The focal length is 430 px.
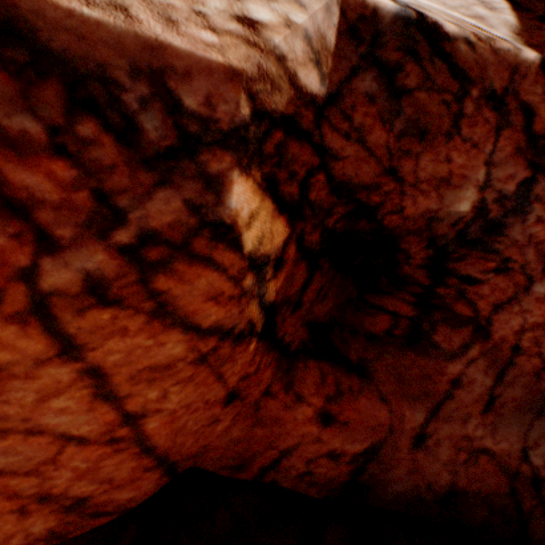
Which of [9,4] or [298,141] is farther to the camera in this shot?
[298,141]

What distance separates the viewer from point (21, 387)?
2.93 m

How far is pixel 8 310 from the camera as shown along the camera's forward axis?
270 centimetres

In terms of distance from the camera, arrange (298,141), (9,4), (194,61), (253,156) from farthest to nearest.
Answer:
1. (298,141)
2. (253,156)
3. (194,61)
4. (9,4)

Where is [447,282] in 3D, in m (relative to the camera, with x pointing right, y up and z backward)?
(2.06, -0.08, -5.32)

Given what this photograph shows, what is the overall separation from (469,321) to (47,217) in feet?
14.9

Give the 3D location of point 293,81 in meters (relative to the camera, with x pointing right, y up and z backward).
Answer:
(0.18, 1.72, -3.67)

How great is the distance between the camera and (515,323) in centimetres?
527

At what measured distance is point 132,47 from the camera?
9.05 ft

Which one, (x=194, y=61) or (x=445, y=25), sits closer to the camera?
(x=194, y=61)

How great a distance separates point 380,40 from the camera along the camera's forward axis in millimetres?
4469

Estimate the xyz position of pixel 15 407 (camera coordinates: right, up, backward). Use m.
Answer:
(-1.83, -0.94, -2.99)

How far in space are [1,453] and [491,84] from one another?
247 inches

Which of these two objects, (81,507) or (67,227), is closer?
(67,227)

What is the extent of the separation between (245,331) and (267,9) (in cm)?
282

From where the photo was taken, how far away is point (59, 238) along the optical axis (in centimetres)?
277

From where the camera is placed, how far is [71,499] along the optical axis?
368 centimetres

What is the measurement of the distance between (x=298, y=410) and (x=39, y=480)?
2438 mm

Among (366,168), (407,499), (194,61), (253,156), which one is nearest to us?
(194,61)

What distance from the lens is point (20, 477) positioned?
333 centimetres

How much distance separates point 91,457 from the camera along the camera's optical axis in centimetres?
354

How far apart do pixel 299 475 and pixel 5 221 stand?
12.8 ft

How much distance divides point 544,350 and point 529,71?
136 inches
